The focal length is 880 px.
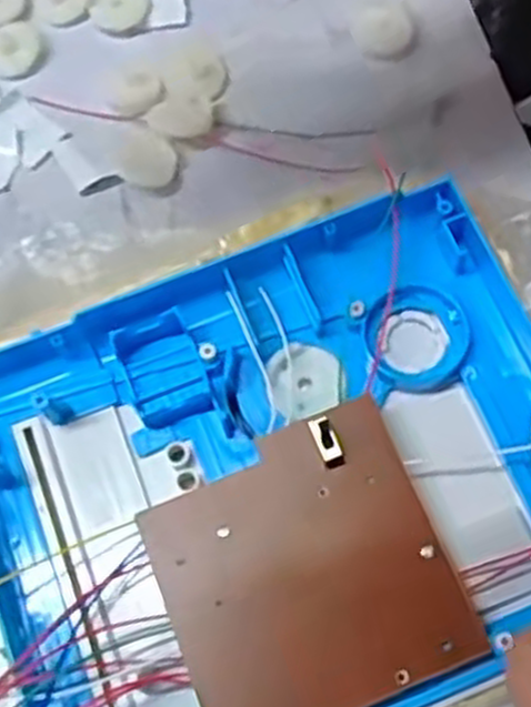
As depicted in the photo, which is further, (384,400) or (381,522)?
(384,400)

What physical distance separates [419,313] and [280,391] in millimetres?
49

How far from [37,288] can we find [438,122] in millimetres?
156

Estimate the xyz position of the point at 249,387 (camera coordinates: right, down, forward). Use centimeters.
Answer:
(-0.5, 1.0, 26.0)

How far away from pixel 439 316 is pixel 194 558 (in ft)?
0.328

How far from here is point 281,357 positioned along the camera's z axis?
25.9 centimetres

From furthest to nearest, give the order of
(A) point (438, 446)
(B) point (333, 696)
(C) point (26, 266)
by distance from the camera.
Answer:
(C) point (26, 266)
(A) point (438, 446)
(B) point (333, 696)

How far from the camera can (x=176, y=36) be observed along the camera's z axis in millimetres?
347

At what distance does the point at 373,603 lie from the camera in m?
0.227

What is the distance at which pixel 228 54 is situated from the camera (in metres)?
0.343

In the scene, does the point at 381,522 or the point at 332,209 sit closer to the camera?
the point at 381,522

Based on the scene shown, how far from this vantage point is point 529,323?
0.257 meters

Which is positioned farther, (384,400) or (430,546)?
(384,400)

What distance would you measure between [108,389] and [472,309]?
0.360 ft

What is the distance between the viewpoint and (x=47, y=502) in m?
0.246

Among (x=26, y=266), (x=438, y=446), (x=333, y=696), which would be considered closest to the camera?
(x=333, y=696)

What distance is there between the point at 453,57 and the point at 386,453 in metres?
0.172

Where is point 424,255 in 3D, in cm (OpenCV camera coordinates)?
(4.8, -2.9, 26.2)

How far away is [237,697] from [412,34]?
245mm

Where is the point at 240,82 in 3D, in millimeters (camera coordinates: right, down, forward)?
(-9, -103, 337)

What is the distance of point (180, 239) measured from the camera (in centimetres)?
31.2

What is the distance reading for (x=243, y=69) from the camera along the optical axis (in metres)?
0.339

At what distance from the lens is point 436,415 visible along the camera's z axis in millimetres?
256
